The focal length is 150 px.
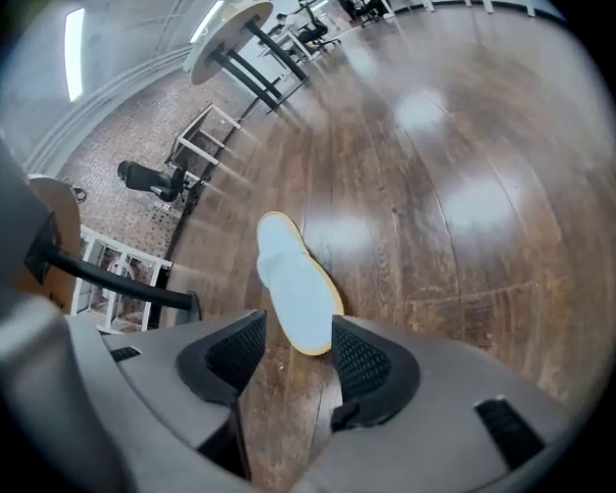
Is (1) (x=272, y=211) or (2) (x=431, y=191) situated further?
(1) (x=272, y=211)

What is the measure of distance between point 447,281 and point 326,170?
0.323m

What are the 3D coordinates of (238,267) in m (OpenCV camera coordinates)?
(-0.212, 0.067, 0.448)

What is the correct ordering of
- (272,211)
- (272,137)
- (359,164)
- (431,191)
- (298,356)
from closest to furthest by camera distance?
(431,191) → (298,356) → (359,164) → (272,211) → (272,137)

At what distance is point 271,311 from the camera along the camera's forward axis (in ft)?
0.998

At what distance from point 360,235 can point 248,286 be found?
0.987 feet

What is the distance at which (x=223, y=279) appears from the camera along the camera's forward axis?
19.40 inches

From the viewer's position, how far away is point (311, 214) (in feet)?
1.075

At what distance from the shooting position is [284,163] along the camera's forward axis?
0.495 m

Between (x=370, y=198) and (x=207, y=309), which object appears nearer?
(x=370, y=198)

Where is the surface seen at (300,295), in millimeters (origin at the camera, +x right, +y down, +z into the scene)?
(-11, 78, 239)

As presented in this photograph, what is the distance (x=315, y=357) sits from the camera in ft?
0.709

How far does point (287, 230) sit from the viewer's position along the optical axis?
12.53 inches

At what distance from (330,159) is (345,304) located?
12.87 inches

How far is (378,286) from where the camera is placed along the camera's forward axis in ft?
0.659

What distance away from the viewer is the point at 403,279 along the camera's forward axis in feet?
0.604

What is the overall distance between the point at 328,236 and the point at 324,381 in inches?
9.46

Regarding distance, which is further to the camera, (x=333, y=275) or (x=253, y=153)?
(x=253, y=153)

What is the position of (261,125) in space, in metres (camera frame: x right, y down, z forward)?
(-0.412, -1.067, 1.108)

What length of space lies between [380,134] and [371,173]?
11.5cm

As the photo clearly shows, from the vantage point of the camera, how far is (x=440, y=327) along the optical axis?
138 millimetres

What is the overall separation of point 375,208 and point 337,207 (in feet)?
0.244

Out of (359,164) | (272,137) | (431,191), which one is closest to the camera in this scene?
(431,191)
